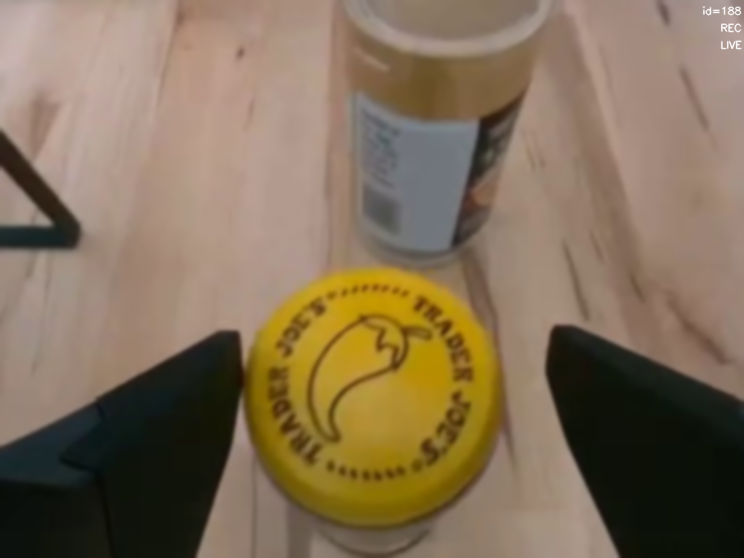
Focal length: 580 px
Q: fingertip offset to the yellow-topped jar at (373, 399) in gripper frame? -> Left 5 mm, then down 4 mm, then back 8 mm.
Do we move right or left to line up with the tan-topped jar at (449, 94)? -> Right.
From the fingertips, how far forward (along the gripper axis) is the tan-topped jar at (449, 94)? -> 68 mm.
